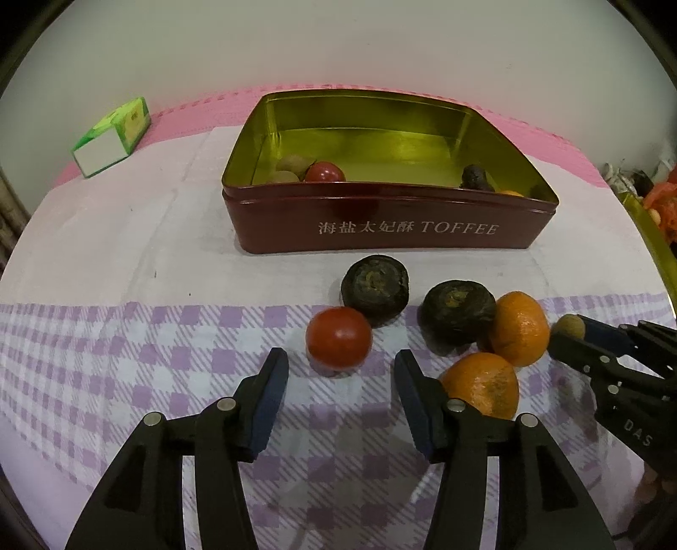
> closer one? pixel (392, 484) / pixel (535, 383)
Pixel (392, 484).
> camera distance: pixel (543, 274) less than pixel (491, 170)?
Yes.
> What is the distance between the camera and pixel (304, 470) in centimetres?
Approx. 9.8cm.
> How far from the camera would you say pixel (171, 130) is in centimetres?
Approx. 27.2cm.
> how far away is pixel (416, 88) from the camera in this shot
In centimetres, please.
Approx. 34.5cm.
